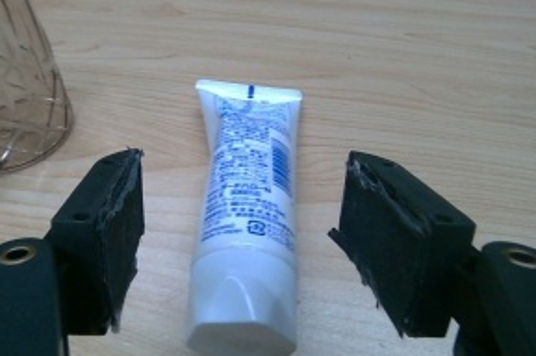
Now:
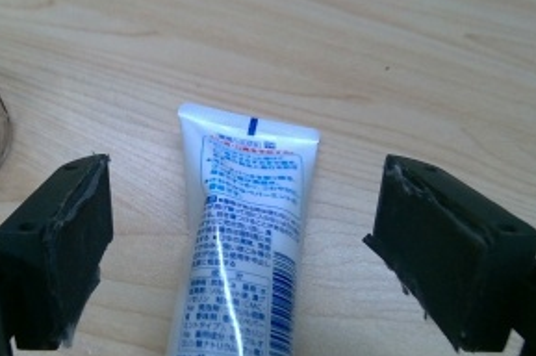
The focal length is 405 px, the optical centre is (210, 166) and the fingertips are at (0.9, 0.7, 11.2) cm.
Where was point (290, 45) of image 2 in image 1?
[275, 52]
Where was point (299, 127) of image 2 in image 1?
[286, 89]
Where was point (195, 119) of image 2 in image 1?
[208, 89]
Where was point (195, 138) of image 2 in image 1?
[209, 100]
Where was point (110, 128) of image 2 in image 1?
[145, 110]
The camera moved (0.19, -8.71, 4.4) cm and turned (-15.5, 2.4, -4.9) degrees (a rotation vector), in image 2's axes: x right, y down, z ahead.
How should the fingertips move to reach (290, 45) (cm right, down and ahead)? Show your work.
Same point in image 1: (275, 52)
Lens distortion: small
Corrected for the turn = (275, 52) rotated by (15.5, -2.4, 4.9) degrees = (280, -72)
Disparity in y = -72 - 45 = -117 px
Pixels from centre = -72 - 166 = -238 px
Depth = (focal length · move down - pixels from centre · move ahead) / disparity = (405 · (-8.71) - (-238) · 4.4) / (-117) = (-3527.55 - (-1047.2)) / (-117) = -2480.35 / (-117) = 21.2 cm
Right of the camera = (x - centre x) · depth / focal length = (290 - 210) · 21.2 / 405 = 4.2 cm
Down from the camera = (y - centre y) · depth / focal length = (45 - 166) · 21.2 / 405 = -6.3 cm
Offset = (right, down, depth) - fingertips = (4.2, -6.3, 21.2) - (0.9, 0.7, 11.2) = (3.3, -7.0, 10.0) cm
Would the fingertips close on that exact spot? no
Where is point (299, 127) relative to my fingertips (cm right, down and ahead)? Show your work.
Same point in image 1: (286, 89)
Lens distortion: small
Corrected for the turn = (286, 89) rotated by (15.5, -2.4, 4.9) degrees = (286, -26)
Disparity in y = -26 - 127 = -153 px
Pixels from centre = -26 - 166 = -192 px
Depth = (focal length · move down - pixels from centre · move ahead) / disparity = (405 · (-8.71) - (-192) · 4.4) / (-153) = (-3527.55 - (-844.8)) / (-153) = -2682.75 / (-153) = 17.5 cm
Right of the camera = (x - centre x) · depth / focal length = (299 - 210) · 17.5 / 405 = 3.8 cm
Down from the camera = (y - centre y) · depth / focal length = (127 - 166) · 17.5 / 405 = -1.7 cm
Offset = (right, down, depth) - fingertips = (3.8, -1.7, 17.5) - (0.9, 0.7, 11.2) = (2.9, -2.4, 6.3) cm
Would the fingertips close on that exact spot? no
